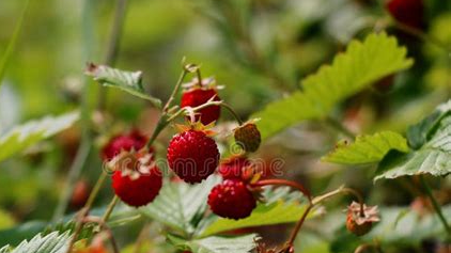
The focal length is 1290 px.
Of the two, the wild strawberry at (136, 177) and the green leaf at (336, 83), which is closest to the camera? wild strawberry
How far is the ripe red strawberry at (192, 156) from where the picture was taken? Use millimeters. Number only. 261
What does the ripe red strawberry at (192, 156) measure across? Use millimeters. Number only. 11
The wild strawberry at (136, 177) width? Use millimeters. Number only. 12
